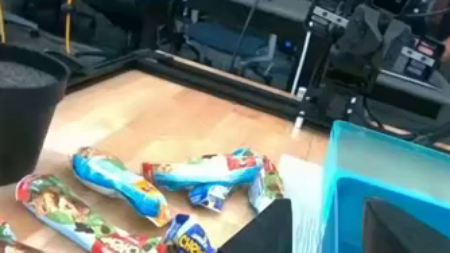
Is the granola bars at pixel (101, 225) located at the right of the gripper, in this picture? Yes or no?
no
Along the approach axis only, how far from the fingertips to the granola bars at pixel (101, 225)? I need it in centimeters. Number only.
22.2
wrist cam: the granola bars at pixel (101, 225) above or below the jaws' center line, how far
I need it in centimeters. Number only. Positive means down.
13.5
